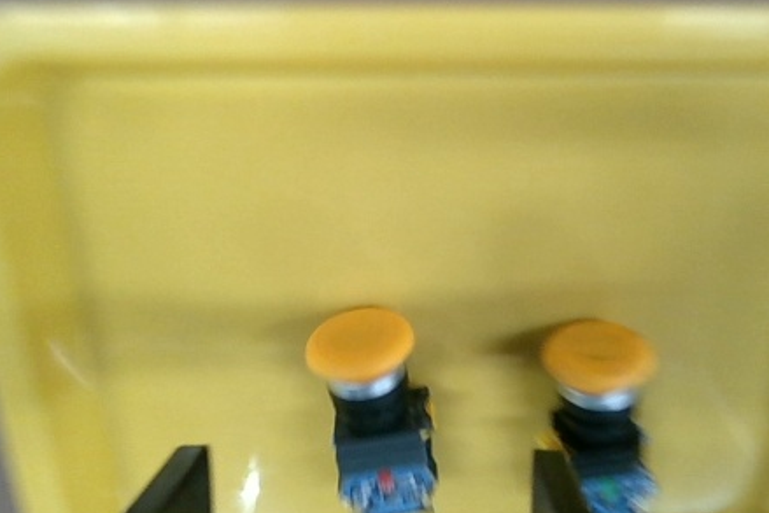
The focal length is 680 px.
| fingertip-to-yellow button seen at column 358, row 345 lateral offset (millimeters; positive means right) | -11 |
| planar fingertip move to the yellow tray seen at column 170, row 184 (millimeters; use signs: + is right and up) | [-76, 67] |
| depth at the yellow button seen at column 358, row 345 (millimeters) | 238 |
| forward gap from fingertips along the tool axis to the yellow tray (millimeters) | 80 |
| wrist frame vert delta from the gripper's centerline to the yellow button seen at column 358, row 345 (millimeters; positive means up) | 11 |
